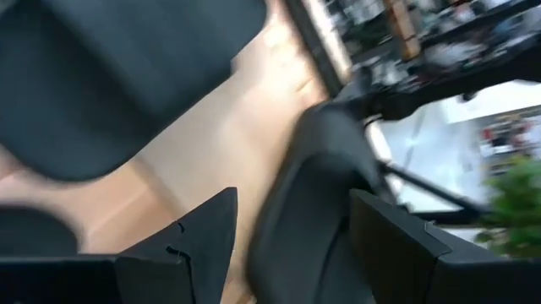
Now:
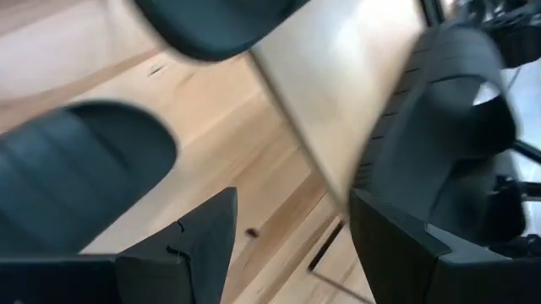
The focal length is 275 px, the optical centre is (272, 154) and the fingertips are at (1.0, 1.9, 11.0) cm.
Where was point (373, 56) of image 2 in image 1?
[257, 139]
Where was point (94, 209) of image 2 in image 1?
out of view
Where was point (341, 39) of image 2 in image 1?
[223, 130]
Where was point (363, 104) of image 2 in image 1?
[251, 182]
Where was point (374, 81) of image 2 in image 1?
[261, 160]
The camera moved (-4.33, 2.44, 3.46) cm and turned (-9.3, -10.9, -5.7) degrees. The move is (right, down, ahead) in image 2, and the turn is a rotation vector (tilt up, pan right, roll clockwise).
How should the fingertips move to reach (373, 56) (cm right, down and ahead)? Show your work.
In image 1: (257, 139)
Lens distortion: small
Without the rotation = (257, 139) rotated by (9.3, 10.9, 5.7) degrees = (314, 94)
Parallax in x = 314 − 373 = -59 px
Pixels from centre = 314 − 272 = 42 px
Depth = (focal length × move right − pixels from centre × move ahead) / parallax = (275 × (-4.33) − 42 × 3.46) / (-59) = (-1190.75 − 145.32) / (-59) = -1336.07 / (-59) = 22.6 cm
Right of the camera = (x − centre x) × depth / focal length = (373 − 272) × 22.6 / 275 = 8.3 cm
Down from the camera = (y − centre y) × depth / focal length = (56 − 154) × 22.6 / 275 = -8.1 cm
From the fingertips = (right, down, depth) − fingertips = (8.3, -8.1, 22.6) − (1.0, 1.9, 11.0) = (7.3, -10.0, 11.6) cm
Would closing now pinch that exact spot? no
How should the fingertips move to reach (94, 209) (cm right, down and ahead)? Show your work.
In image 1: out of view, so can't triangulate
Depth by eye ≈ 18.3 cm
Right of the camera ≈ -12.0 cm
Down from the camera ≈ 3.7 cm
From the fingertips = (right, down, depth) − fingertips = (-12.0, 3.7, 18.3) − (1.0, 1.9, 11.0) = (-13.0, 1.8, 7.3) cm
Would closing now pinch that exact spot? no
